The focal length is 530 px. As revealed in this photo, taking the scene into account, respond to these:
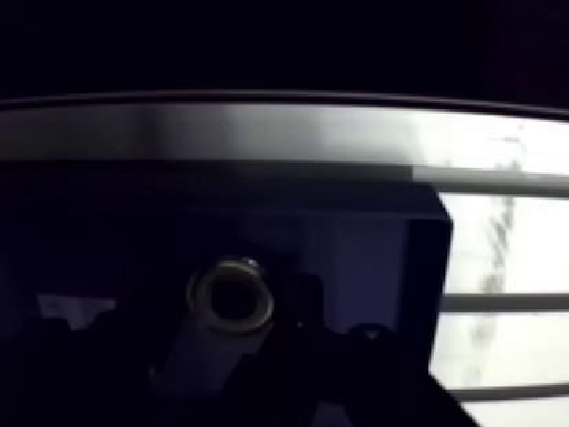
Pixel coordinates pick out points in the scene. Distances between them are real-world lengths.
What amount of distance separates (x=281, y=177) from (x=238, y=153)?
0.053ft

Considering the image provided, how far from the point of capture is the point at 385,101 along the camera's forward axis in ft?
0.543

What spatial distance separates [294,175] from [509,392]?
14.0 centimetres

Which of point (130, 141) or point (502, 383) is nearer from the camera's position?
point (130, 141)

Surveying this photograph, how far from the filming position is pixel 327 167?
0.175 m

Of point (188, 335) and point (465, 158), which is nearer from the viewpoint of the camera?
point (465, 158)

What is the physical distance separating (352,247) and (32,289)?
0.129 meters

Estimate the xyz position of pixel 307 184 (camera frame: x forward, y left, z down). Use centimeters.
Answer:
(17.0, -0.7, -1.0)

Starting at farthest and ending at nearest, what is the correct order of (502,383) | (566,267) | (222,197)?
1. (502,383)
2. (566,267)
3. (222,197)

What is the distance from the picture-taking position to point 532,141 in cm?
16.6

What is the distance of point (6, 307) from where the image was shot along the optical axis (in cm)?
20.0

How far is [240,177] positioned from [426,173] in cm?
6.3

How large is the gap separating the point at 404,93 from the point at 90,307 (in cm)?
14.2

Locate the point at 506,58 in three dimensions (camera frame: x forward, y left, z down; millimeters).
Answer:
(156, -72, -52)

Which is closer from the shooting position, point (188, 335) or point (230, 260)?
point (230, 260)

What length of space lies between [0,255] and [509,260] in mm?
200

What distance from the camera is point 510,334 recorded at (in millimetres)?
198

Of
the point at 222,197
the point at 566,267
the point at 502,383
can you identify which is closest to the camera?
the point at 222,197

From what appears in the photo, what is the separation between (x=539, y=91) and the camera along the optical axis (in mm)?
159

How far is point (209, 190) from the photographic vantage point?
0.546 feet

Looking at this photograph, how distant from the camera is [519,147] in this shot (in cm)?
16.7

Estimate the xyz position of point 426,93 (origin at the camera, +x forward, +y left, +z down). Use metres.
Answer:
(0.164, -0.046, -0.039)

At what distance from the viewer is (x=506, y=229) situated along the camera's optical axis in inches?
7.06
